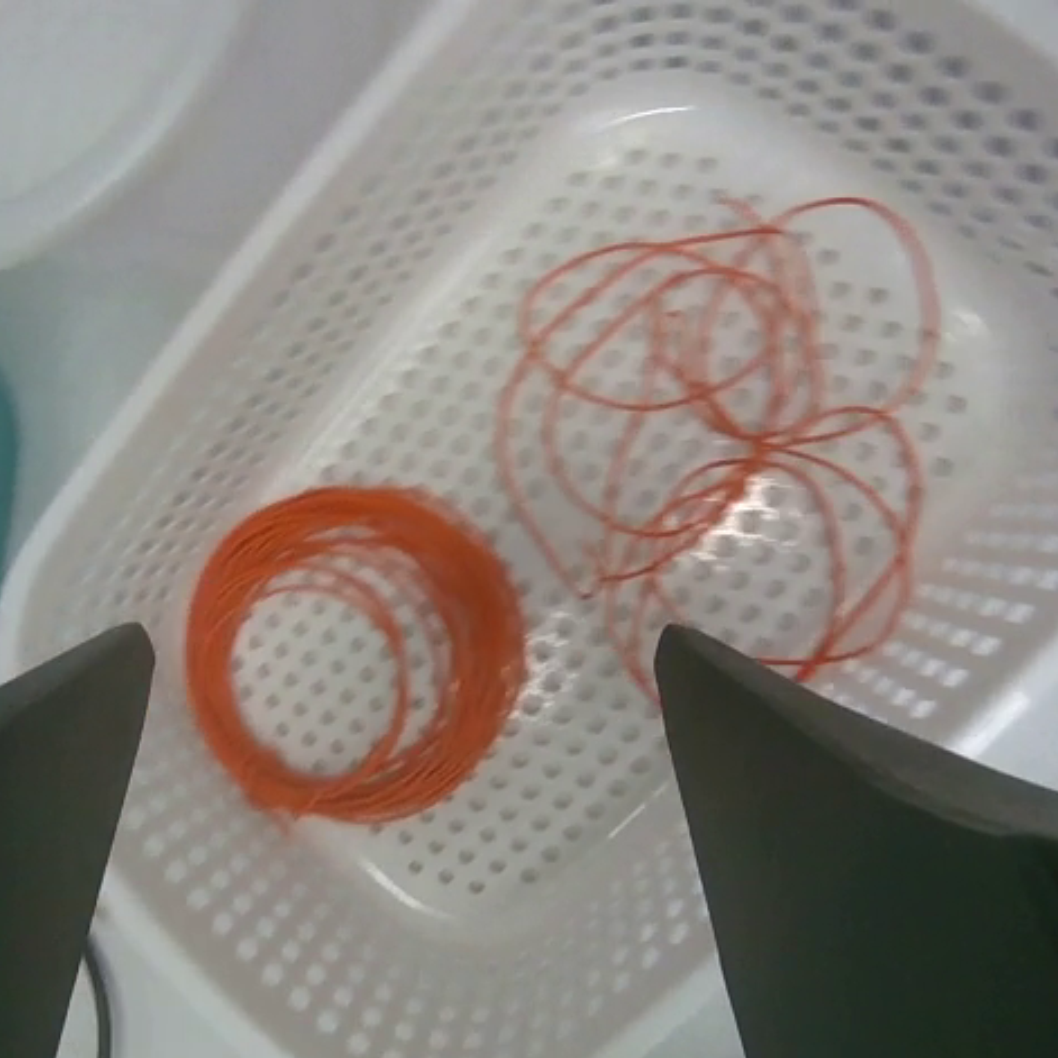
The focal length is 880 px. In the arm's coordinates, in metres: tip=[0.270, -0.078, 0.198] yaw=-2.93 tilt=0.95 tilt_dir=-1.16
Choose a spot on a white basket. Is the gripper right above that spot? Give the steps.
White basket: pixel (508, 931)
Going straight down, the gripper lands at: (546, 596)
Gap right in the image ~ -0.013 m
Gap up in the image ~ -0.124 m
Image right, in the arm's axes = (cos(yaw), sin(yaw)) = (cos(-2.93), sin(-2.93)) = (-0.978, -0.210)
Image up, in the arm's axes = (-sin(yaw), cos(yaw)) = (0.210, -0.978)
Move = gap right * image right + gap up * image up = -0.013 * (-0.978, -0.210) + (-0.124) * (0.210, -0.978) = (-0.013, 0.124) m
New position = tip + move = (0.270, -0.078) + (-0.013, 0.124) = (0.257, 0.046) m
Length of the move = sqrt((-0.013)**2 + 0.124**2) = 0.125 m
Lined up (within 0.02 m)? 0.125 >= 0.02, so no
